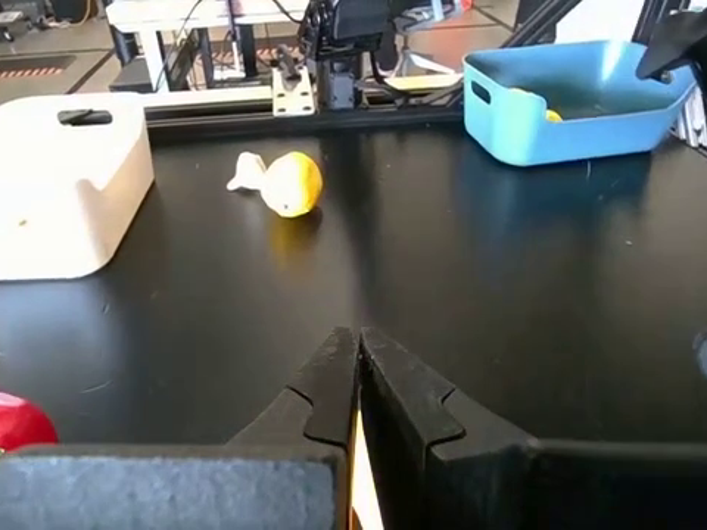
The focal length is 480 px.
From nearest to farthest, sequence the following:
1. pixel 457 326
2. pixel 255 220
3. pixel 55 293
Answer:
pixel 457 326 → pixel 55 293 → pixel 255 220

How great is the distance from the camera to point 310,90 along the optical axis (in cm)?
62.5

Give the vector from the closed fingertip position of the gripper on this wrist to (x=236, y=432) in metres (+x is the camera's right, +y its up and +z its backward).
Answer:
(-0.066, -0.072, -0.146)

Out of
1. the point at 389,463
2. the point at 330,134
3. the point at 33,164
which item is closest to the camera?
the point at 389,463

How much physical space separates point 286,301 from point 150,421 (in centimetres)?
12.1

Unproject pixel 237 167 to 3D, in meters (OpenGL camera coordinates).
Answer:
(-0.113, 0.095, -0.457)

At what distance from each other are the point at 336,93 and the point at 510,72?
0.648ft

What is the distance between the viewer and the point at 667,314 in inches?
12.99

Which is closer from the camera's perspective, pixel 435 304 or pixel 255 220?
pixel 435 304

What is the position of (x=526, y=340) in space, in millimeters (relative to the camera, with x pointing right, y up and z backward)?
(108, -48, -310)

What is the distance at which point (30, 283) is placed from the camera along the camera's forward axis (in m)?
0.353

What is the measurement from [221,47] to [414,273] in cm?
277.0

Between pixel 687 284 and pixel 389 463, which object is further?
pixel 687 284

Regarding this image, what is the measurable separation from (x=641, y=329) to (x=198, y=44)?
8.731 ft

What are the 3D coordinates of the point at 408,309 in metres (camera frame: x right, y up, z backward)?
(0.037, -0.031, -0.332)

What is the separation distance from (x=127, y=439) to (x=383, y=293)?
188mm

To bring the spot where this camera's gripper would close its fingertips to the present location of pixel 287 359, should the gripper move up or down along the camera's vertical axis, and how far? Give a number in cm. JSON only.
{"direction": "down", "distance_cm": 3.9}

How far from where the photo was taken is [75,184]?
1.042ft

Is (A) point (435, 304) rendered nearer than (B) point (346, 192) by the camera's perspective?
Yes

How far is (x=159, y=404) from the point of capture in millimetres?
269

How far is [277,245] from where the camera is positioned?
0.390 meters

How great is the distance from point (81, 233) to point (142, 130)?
147mm

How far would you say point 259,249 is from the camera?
0.387 meters

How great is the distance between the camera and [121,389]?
0.908ft

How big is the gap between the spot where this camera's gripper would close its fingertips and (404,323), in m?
0.215

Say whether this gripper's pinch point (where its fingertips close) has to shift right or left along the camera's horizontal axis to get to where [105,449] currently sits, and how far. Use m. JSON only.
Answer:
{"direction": "left", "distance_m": 0.021}

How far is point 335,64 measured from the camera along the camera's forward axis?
21.67 inches
